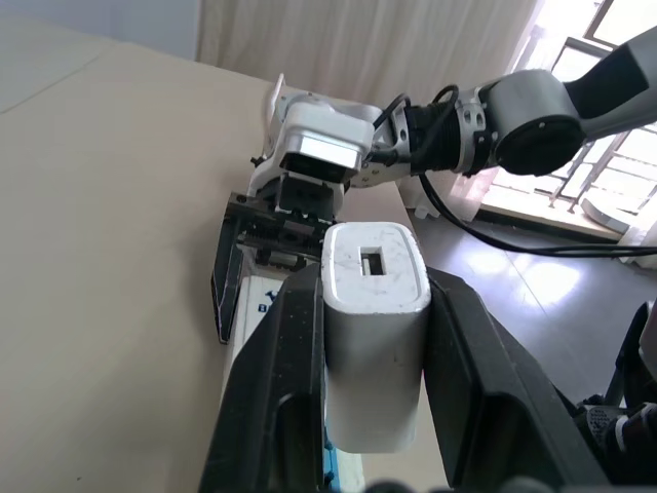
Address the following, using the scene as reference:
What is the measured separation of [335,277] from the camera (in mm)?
85

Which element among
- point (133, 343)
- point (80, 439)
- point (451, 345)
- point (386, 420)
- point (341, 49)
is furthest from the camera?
point (341, 49)

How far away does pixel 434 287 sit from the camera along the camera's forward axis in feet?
0.28

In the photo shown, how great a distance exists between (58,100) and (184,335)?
0.34m

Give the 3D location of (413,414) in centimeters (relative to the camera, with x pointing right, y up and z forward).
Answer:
(2.0, -4.0, 9.7)

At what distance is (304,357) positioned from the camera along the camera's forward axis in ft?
0.21

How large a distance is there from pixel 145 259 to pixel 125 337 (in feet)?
0.21

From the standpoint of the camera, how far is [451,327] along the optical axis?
7.1 cm

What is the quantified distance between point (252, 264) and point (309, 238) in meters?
0.04

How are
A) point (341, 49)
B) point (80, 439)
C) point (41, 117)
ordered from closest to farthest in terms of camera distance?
point (80, 439) → point (41, 117) → point (341, 49)

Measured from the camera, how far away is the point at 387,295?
81 mm

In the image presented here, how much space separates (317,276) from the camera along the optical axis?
0.295ft

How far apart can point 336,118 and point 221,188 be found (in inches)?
7.25

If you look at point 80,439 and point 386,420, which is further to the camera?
point 80,439

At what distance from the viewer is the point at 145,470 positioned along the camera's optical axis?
0.17m

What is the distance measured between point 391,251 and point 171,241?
0.23 meters

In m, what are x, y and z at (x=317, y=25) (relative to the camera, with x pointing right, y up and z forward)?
(-0.036, 0.747, 1.350)

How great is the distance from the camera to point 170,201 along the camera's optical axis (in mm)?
327

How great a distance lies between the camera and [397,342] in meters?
0.08

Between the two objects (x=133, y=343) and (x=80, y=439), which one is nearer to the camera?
(x=80, y=439)

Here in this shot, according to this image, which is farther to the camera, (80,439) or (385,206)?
(385,206)

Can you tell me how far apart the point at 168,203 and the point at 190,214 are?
2.1 centimetres

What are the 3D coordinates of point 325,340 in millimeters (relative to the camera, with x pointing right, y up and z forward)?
(-1, -19, 84)
